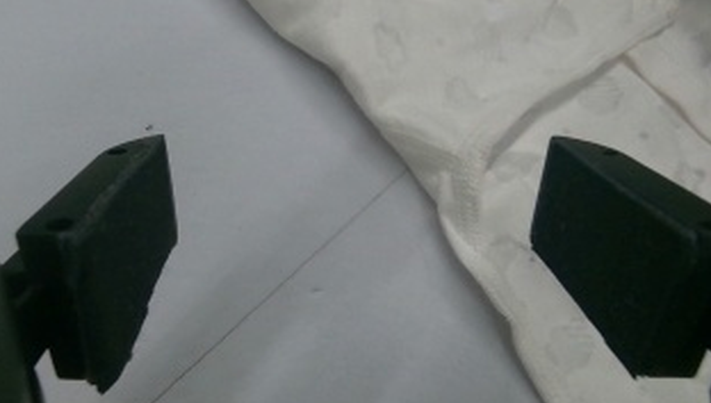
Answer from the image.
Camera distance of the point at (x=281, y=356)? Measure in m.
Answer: I'd say 0.137 meters.
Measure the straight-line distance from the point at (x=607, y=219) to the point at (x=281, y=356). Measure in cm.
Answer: Best guess: 9.0 centimeters.
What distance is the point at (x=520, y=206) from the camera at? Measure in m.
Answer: Maybe 0.168 meters.
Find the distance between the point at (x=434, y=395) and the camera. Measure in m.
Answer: It's about 0.141 meters away.
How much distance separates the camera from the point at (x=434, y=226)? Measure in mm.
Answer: 165 millimeters.
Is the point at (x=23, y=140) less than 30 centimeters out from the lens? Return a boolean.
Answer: true
